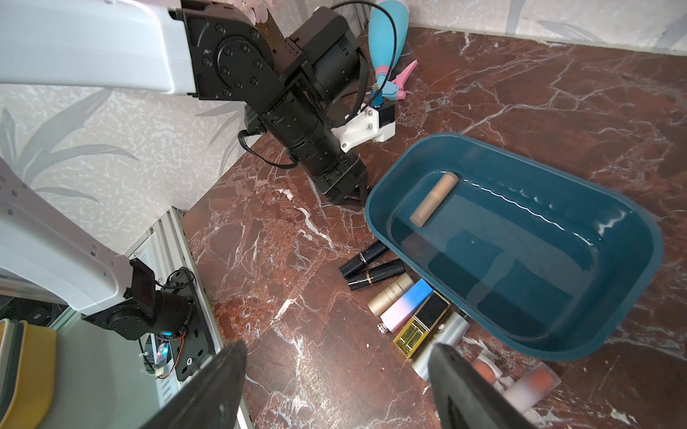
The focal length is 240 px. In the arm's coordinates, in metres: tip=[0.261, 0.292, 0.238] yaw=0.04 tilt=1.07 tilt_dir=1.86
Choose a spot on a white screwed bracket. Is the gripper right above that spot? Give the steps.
White screwed bracket: pixel (365, 127)
Where the gripper would land: (416, 367)
Error right in the image: about -0.011 m
Error up in the image: about 0.264 m
Image right, in the arm's axes = (cos(yaw), sin(yaw)) = (cos(0.04), sin(0.04)) = (0.999, 0.040)
Image up, in the arm's axes = (-sin(yaw), cos(yaw)) = (-0.040, 0.999)
Move = error right * image right + error up * image up = -0.011 * (0.999, 0.040) + 0.264 * (-0.040, 0.999) = (-0.022, 0.263) m
Target = tip + move = (0.261, 0.292) + (-0.022, 0.263) = (0.239, 0.555) m
Distance to move = sqrt((-0.022)^2 + 0.263^2) = 0.264 m
Lined up (within 0.02 m)? 0.264 >= 0.02, so no
